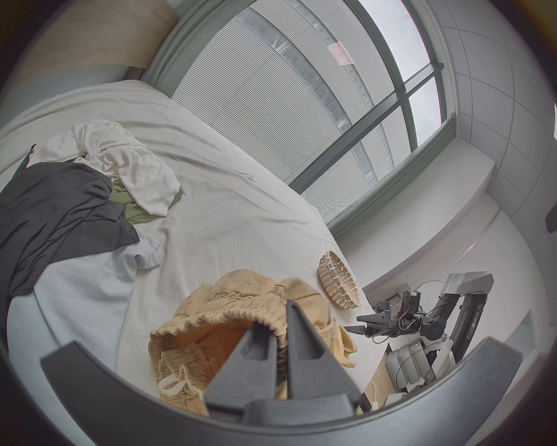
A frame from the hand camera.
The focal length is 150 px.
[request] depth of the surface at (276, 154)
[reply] Around 4.2 feet.
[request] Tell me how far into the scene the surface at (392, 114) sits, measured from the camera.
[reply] About 3.6 feet from the camera.
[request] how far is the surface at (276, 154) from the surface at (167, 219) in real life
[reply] Around 4.0 feet, point to point.
